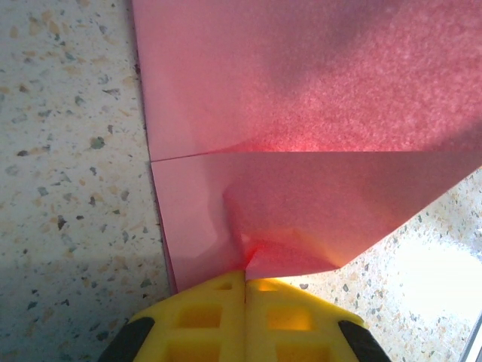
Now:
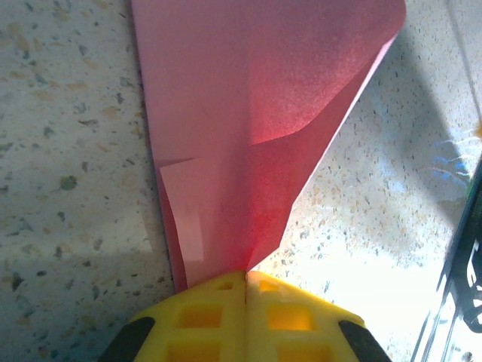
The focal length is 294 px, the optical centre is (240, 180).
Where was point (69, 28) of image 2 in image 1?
[90, 11]
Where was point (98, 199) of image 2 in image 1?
[123, 157]
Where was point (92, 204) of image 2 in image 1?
[118, 161]
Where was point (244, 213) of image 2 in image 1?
moved
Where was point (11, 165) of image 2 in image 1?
[51, 128]
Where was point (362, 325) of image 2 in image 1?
on the gripper
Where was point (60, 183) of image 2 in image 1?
[90, 143]
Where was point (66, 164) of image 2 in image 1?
[95, 127]
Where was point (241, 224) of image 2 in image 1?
moved
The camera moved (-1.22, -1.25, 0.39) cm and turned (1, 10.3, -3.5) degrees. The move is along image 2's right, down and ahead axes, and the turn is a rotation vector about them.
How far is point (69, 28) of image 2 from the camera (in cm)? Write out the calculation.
In image 1: (90, 11)
Lens distortion: small
Corrected for the turn = (90, 11) rotated by (-1, -10.3, 3.5) degrees = (30, -13)
Disparity in y = -13 - 28 = -41 px
Pixels from centre = -13 - 180 = -193 px
Depth = (focal length · move down - pixels from centre · move ahead) / disparity = (294 · (-1.25) - (-193) · 0.39) / (-41) = (-367.5 - (-75.27)) / (-41) = -292.23 / (-41) = 7.1 cm
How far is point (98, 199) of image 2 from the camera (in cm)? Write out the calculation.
In image 1: (123, 157)
Lens distortion: small
Corrected for the turn = (123, 157) rotated by (-1, -10.3, 3.5) degrees = (58, 151)
Disparity in y = 151 - 199 = -48 px
Pixels from centre = 151 - 180 = -29 px
Depth = (focal length · move down - pixels from centre · move ahead) / disparity = (294 · (-1.25) - (-29) · 0.39) / (-48) = (-367.5 - (-11.31)) / (-48) = -356.19 / (-48) = 7.4 cm
